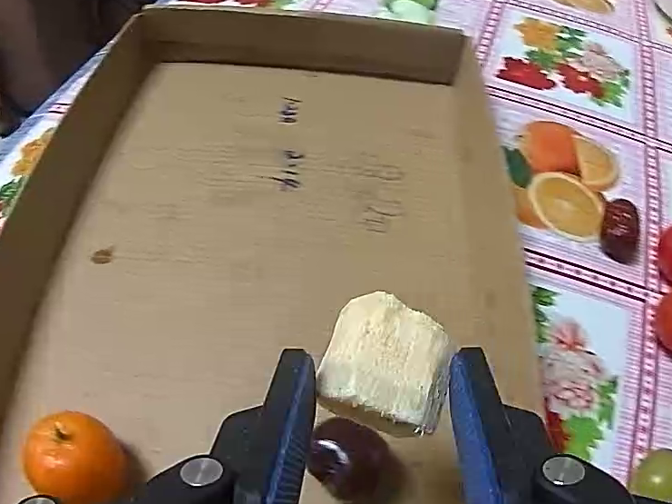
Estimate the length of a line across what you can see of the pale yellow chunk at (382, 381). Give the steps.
Actual size ≈ 2.8 cm
Edges: (367, 423), (410, 308)
Apparent size = √((410 - 367)² + (423 - 308)²) = 123 px
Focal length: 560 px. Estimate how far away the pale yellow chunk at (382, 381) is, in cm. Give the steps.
Distance from the camera = focal length × actual size / apparent size = 560 × 2.8 / 123 = 12.7 cm
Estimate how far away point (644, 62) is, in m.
0.377
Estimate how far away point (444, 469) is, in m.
0.187
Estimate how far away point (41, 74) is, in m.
1.255
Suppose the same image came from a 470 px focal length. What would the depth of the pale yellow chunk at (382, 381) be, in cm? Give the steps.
Distance from the camera = focal length × actual size / apparent size = 470 × 2.8 / 123 = 10.7 cm
